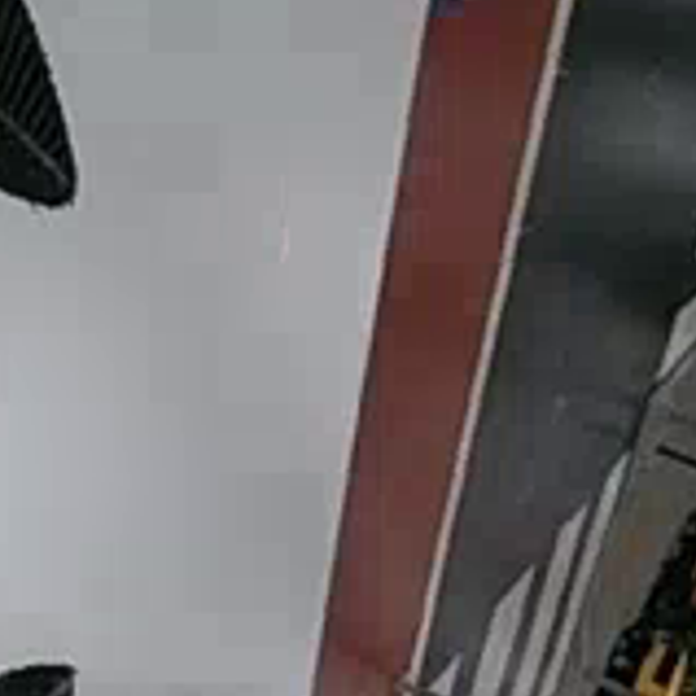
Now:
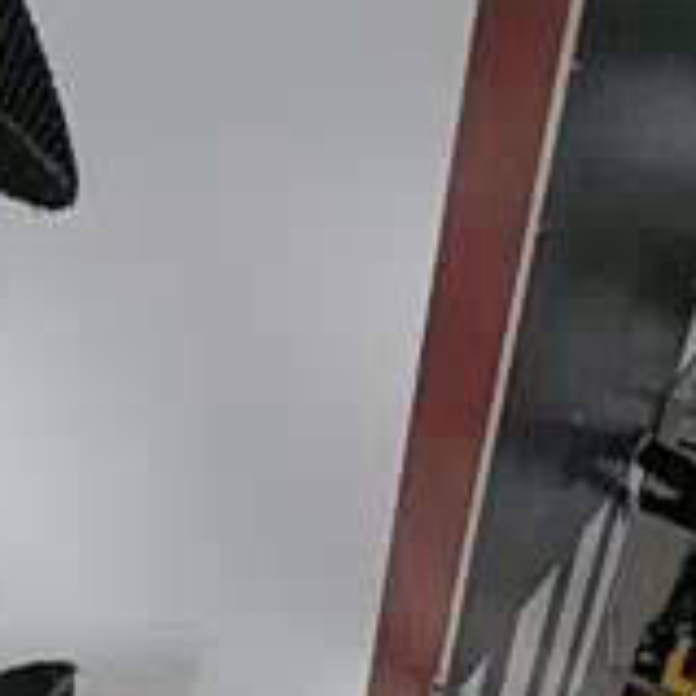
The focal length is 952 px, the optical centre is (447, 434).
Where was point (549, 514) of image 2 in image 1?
[525, 513]
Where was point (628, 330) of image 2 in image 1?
[607, 335]
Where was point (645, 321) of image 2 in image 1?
[626, 327]
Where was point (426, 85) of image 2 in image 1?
[369, 86]
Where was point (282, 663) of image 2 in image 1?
[220, 642]
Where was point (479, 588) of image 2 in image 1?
[452, 586]
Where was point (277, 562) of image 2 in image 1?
[216, 542]
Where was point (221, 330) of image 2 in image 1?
[156, 314]
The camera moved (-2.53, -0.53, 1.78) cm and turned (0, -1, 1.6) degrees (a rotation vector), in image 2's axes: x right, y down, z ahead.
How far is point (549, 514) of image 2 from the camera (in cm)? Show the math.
In image 1: (525, 513)
Lens distortion: small
Corrected for the turn = (525, 513) rotated by (0, 1, -1.6) degrees = (544, 511)
Parallax in x = 544 - 549 = -5 px, too small to triangulate
Estimated depth ~ 443.4 cm
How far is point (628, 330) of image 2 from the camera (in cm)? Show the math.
In image 1: (607, 335)
Lens distortion: small
Corrected for the turn = (607, 335) rotated by (0, 1, -1.6) degrees = (621, 330)
Parallax in x = 621 - 628 = -7 px, too small to triangulate
Estimated depth ~ 472.8 cm
